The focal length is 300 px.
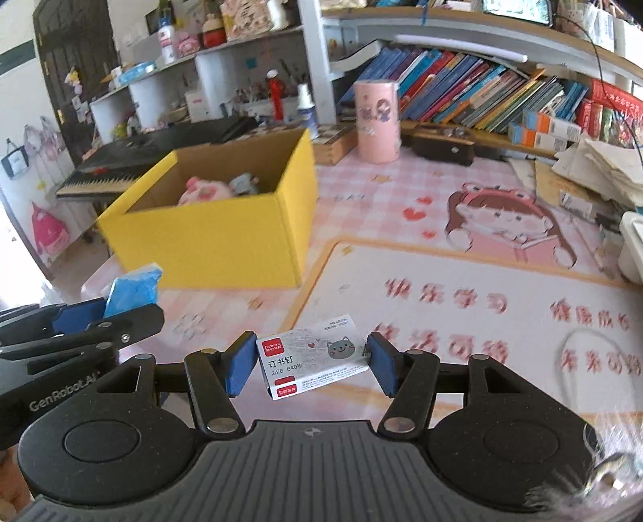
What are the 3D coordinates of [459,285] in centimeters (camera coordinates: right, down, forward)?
(15.9, 2.1, 29.6)

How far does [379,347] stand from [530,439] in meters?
0.076

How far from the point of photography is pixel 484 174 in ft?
1.586

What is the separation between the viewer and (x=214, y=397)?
0.067 m

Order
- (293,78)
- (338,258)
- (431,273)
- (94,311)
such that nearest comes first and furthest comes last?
(94,311), (431,273), (338,258), (293,78)

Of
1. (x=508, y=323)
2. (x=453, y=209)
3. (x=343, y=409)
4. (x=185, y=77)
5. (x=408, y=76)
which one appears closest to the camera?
(x=343, y=409)

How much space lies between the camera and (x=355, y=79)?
64.0cm

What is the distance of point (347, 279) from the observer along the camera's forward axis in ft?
1.070

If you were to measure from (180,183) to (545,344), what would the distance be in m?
0.557

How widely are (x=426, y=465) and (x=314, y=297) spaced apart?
0.270 m

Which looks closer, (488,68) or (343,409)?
(343,409)

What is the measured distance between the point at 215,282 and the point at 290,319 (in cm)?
10.2

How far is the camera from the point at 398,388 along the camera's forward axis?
0.091 metres

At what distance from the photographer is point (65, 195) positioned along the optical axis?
2.771 ft

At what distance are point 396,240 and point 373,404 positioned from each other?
21.2 cm

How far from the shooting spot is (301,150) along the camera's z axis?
351 millimetres

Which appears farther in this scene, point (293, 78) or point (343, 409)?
point (293, 78)

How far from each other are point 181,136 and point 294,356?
875 mm

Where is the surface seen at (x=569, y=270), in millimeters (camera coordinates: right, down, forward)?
(331, 5, 279)

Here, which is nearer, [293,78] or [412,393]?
[412,393]

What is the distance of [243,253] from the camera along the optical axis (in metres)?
0.298

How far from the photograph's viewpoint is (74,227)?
75.94 inches

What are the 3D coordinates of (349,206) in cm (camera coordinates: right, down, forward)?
(5.7, -8.9, 43.9)
